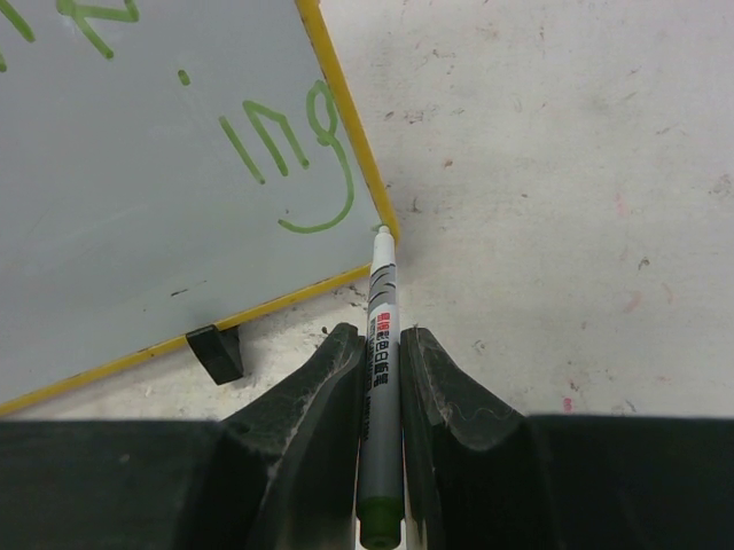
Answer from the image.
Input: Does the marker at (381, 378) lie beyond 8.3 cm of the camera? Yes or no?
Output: Yes.
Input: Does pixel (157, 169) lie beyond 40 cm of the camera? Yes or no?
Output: No.
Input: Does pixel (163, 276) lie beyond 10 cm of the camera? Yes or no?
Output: Yes.
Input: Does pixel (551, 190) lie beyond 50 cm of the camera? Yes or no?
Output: No.
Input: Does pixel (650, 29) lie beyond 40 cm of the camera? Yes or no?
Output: No.
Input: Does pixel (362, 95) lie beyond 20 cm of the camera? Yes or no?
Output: Yes.
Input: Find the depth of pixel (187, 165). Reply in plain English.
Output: Looking through the camera, pixel (187, 165) is about 17.4 cm away.
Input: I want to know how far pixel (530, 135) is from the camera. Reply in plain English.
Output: Along the camera's viewing axis, pixel (530, 135) is 25.5 cm out.
